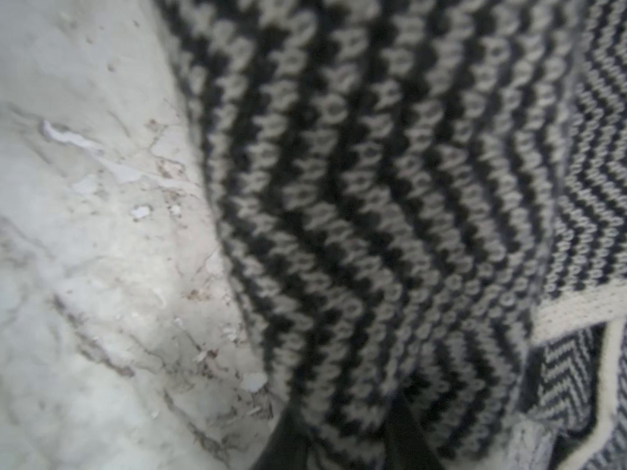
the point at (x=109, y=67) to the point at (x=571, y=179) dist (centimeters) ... 17.3
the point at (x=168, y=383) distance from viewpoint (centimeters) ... 8.9
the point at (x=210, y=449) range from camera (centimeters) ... 9.4
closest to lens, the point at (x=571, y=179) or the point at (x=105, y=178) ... point at (x=105, y=178)
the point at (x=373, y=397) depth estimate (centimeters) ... 6.6
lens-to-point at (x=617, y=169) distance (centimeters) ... 10.4
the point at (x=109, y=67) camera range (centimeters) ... 7.8
